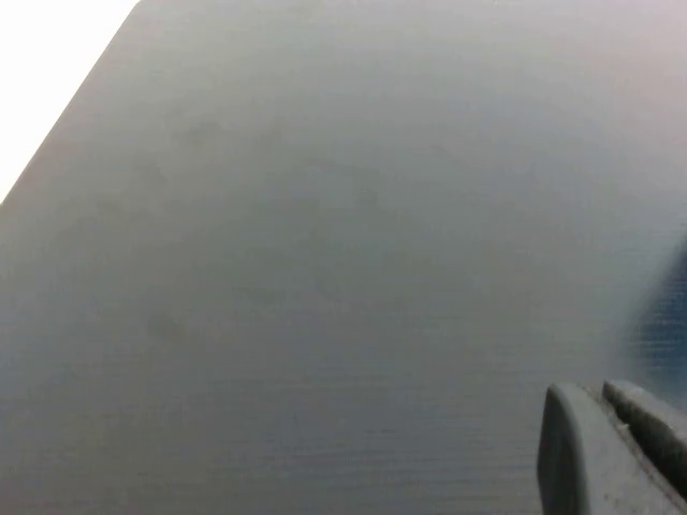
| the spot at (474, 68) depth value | 431 millimetres |
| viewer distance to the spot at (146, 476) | 191 millimetres |
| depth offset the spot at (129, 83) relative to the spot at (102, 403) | 195 millimetres |
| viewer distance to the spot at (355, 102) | 388 millimetres |
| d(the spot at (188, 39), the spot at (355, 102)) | 156 millimetres |
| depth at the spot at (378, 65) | 433 millimetres |
